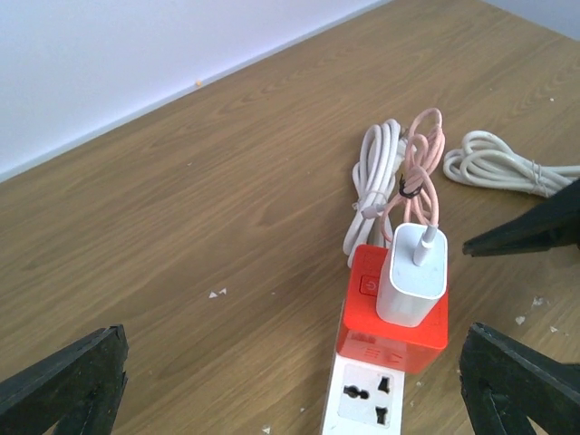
Must the red cube socket at column 372, row 340 travel right to line up horizontally with the gripper, which stays where it is? True or false? False
which object is closer to the fingertips, the white plug at column 411, row 289 or the white power strip at column 365, row 391? just the name please. The white plug
